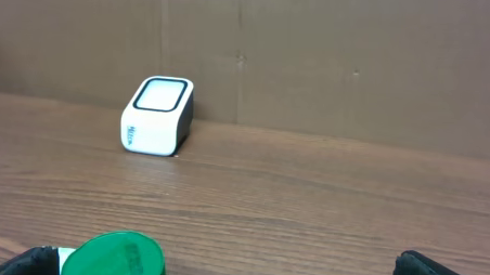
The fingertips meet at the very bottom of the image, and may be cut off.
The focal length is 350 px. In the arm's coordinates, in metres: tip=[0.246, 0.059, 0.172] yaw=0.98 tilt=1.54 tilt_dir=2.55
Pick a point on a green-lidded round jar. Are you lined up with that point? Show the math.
Green-lidded round jar: pixel (113, 271)
Where the gripper would land if lowered vertically: below the picture
Offset right in the picture ≈ -0.070 m
Offset up in the picture ≈ 0.094 m
Picture right, in the arm's axes = (cos(yaw), sin(yaw)) = (cos(0.98), sin(0.98)) = (0.557, 0.830)
Picture up, in the arm's axes = (-sin(yaw), cos(yaw)) = (-0.830, 0.557)
Move = offset right × picture right + offset up × picture up = -0.070 × (0.557, 0.830) + 0.094 × (-0.830, 0.557) = (-0.117, -0.006) m
New position = tip + move = (0.246, 0.059) + (-0.117, -0.006) = (0.129, 0.053) m
Distance to move = √((-0.117)² + (-0.006)²) = 0.117 m
Lined up (within 0.02 m)? 0.117 ≥ 0.02, so no
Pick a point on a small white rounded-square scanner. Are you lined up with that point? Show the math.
Small white rounded-square scanner: pixel (158, 112)
Where the gripper would land if lowered vertically: below the picture
Offset right in the picture ≈ -0.099 m
Offset up in the picture ≈ 0.418 m
Picture right, in the arm's axes = (cos(yaw), sin(yaw)) = (cos(0.98), sin(0.98)) = (0.557, 0.830)
Picture up, in the arm's axes = (-sin(yaw), cos(yaw)) = (-0.830, 0.557)
Move = offset right × picture right + offset up × picture up = -0.099 × (0.557, 0.830) + 0.418 × (-0.830, 0.557) = (-0.402, 0.151) m
New position = tip + move = (0.246, 0.059) + (-0.402, 0.151) = (-0.156, 0.210) m
Distance to move = √((-0.402)² + 0.151²) = 0.429 m
Lined up (within 0.02 m)? 0.429 ≥ 0.02, so no
